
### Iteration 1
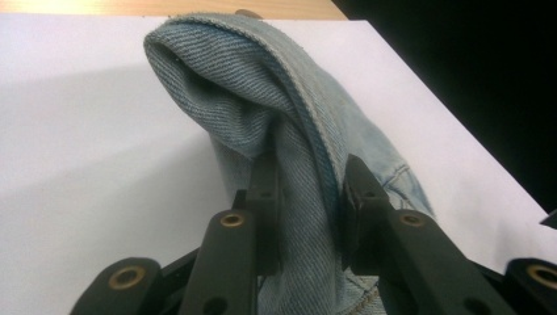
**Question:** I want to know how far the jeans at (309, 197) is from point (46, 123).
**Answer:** Just about 15 centimeters.

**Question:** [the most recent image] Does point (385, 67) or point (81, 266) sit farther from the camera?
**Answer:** That's point (385, 67).


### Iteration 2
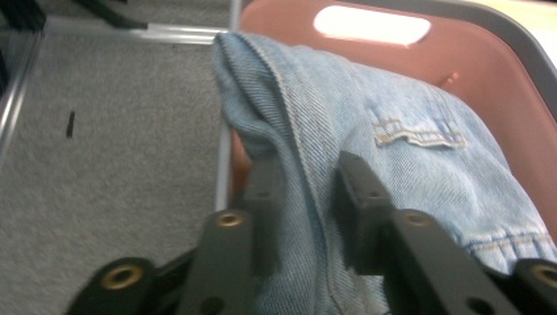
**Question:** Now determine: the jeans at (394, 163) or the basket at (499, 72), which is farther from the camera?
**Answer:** The basket, it's more distant.

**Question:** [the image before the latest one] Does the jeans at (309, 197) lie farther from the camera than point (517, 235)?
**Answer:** No


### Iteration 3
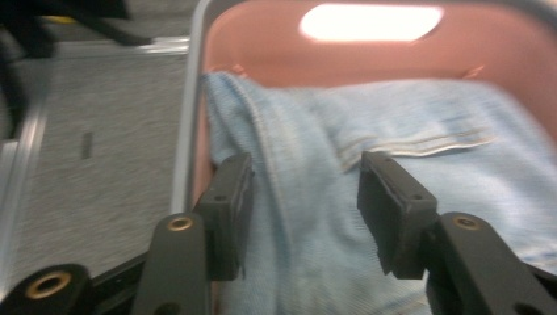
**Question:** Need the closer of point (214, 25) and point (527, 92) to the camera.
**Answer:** Closer: point (214, 25)

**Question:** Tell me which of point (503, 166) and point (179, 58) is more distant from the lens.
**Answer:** Point (179, 58) is the more distant one.

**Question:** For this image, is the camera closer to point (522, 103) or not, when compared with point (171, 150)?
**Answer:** Yes

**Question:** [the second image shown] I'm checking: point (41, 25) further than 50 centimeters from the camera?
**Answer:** Yes


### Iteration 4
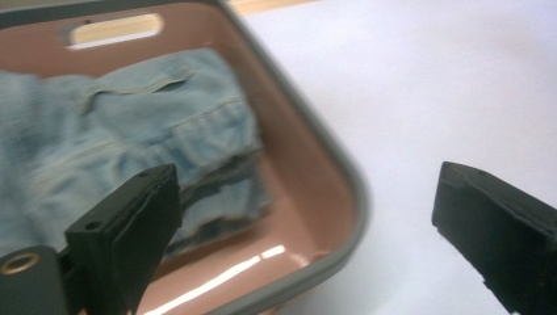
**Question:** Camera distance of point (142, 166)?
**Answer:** Approximately 16 centimeters.

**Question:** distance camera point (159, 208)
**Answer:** About 8 centimeters from the camera.

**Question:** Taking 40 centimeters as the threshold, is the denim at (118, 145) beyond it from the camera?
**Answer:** No

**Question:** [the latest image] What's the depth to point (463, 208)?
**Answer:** I'd estimate 8 centimeters.

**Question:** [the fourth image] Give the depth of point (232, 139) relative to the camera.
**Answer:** Roughly 18 centimeters.

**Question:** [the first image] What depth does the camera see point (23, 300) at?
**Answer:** It's roughly 11 centimeters from the lens.

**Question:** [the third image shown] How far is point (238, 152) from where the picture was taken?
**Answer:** Looks like 10 centimeters.

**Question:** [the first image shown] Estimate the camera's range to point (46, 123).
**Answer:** It's roughly 15 centimeters from the lens.

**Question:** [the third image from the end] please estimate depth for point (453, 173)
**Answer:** The camera is 14 centimeters from point (453, 173).

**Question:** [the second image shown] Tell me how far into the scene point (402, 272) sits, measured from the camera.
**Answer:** Somewhere near 6 centimeters.

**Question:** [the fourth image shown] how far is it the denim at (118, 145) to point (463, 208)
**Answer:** It comes to 17 centimeters.

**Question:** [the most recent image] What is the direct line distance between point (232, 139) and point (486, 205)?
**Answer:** It comes to 13 centimeters.

